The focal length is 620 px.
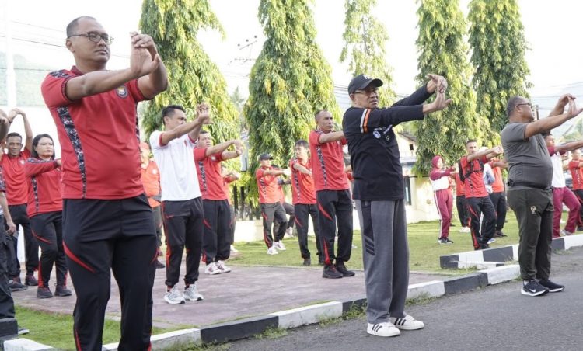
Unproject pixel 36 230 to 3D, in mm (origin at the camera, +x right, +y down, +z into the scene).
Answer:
(-3174, 683, 7742)

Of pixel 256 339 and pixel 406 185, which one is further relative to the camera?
pixel 406 185

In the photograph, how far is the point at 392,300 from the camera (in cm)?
508

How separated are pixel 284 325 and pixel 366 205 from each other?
4.02 ft

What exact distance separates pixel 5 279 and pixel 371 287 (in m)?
3.18

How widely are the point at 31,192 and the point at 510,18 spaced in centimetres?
2478

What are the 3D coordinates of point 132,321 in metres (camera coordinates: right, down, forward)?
(-0.86, 0.79, 3.35)

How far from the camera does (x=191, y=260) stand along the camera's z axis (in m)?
6.55

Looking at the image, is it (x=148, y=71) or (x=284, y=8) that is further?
(x=284, y=8)

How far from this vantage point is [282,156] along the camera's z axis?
19.1 metres

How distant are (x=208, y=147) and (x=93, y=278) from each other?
5.11 meters

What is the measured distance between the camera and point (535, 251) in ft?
20.7

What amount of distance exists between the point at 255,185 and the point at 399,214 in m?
13.6

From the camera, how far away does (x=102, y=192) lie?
3.25 m

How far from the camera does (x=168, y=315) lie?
5.77 metres

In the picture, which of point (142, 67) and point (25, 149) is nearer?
point (142, 67)

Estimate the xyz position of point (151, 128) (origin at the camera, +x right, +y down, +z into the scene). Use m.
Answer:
(-3.86, -1.30, 17.19)

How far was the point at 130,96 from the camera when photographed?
11.2 ft

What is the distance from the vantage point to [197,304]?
6398 millimetres

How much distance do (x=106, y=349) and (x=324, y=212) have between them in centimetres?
448

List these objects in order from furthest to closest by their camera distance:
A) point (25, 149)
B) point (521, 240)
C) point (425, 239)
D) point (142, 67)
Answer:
point (425, 239), point (25, 149), point (521, 240), point (142, 67)

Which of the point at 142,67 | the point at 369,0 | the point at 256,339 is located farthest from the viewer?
the point at 369,0

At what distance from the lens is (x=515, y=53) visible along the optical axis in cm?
2767
